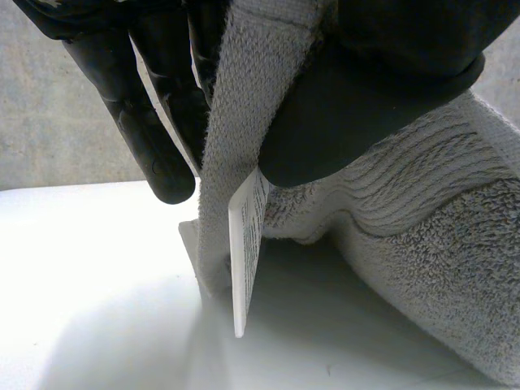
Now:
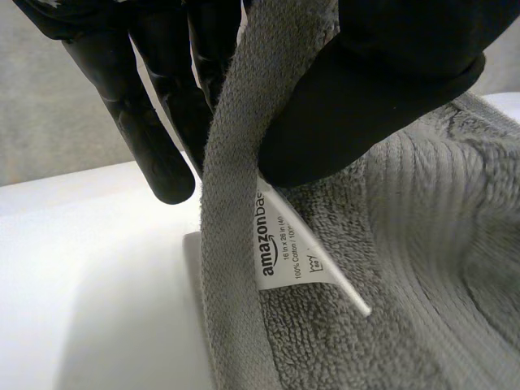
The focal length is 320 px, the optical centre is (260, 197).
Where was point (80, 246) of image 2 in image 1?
[73, 248]
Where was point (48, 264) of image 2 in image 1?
[44, 258]
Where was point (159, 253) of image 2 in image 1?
[131, 262]
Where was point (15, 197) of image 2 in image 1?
[35, 199]
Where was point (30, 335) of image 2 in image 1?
[15, 310]
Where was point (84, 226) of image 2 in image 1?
[81, 231]
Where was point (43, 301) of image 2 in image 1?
[32, 286]
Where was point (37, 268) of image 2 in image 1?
[35, 260]
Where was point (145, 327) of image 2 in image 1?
[100, 316]
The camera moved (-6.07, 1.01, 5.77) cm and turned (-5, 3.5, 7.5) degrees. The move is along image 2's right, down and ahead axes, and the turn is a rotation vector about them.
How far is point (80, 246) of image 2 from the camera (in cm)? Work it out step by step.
Same point in image 1: (73, 248)
Lens distortion: small
Without the rotation = (73, 248) rotated by (5, -3.5, -7.5) degrees = (55, 247)
Parallax in x = 55 - 80 = -25 px
Pixels from centre = 55 - 260 = -205 px
Depth = (focal length · move right - pixels from centre · move ahead) / parallax = (320 · (-6.07) - (-205) · 5.77) / (-25) = (-1942.4 - (-1182.85)) / (-25) = -759.55 / (-25) = 30.4 cm
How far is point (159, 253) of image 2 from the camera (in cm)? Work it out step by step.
Same point in image 1: (131, 262)
Lens distortion: small
Without the rotation = (131, 262) rotated by (5, -3.5, -7.5) degrees = (118, 252)
Parallax in x = 118 - 159 = -41 px
Pixels from centre = 118 - 260 = -142 px
Depth = (focal length · move right - pixels from centre · move ahead) / parallax = (320 · (-6.07) - (-142) · 5.77) / (-41) = (-1942.4 - (-819.34)) / (-41) = -1123.06 / (-41) = 27.4 cm
